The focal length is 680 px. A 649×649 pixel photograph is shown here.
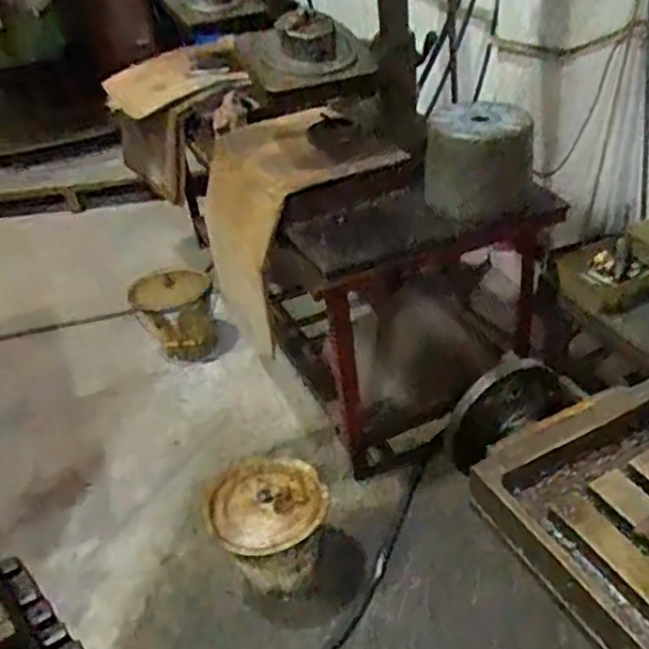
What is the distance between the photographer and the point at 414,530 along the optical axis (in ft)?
5.34

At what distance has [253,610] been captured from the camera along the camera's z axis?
1511 mm

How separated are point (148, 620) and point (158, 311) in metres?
1.05

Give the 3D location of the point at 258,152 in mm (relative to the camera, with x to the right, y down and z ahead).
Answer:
(-164, -439, 1840)

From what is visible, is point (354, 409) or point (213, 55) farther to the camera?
point (213, 55)

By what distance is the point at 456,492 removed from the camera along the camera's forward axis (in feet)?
5.41

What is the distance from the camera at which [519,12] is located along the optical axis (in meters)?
2.27

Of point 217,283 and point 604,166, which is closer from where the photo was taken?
point 604,166

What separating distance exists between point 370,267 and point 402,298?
840 millimetres

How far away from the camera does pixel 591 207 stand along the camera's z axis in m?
2.15

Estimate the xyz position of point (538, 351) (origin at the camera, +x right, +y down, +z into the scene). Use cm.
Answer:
(59.5, 7.6, 184.4)

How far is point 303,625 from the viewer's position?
1456 mm

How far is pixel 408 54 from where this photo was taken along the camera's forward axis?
5.710 feet

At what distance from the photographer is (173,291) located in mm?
2266

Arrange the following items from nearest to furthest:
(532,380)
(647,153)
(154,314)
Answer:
(532,380) → (647,153) → (154,314)

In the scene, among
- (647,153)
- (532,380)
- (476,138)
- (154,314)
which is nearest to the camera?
(476,138)

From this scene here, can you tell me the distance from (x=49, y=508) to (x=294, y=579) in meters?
0.91

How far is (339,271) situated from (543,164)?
1.00 meters

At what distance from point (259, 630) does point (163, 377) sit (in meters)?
1.09

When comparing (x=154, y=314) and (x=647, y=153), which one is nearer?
(x=647, y=153)

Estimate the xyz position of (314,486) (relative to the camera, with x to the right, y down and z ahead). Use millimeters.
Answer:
(-21, 352, 1460)

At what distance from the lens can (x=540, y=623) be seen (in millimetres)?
1321

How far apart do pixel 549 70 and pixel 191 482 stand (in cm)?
156.1
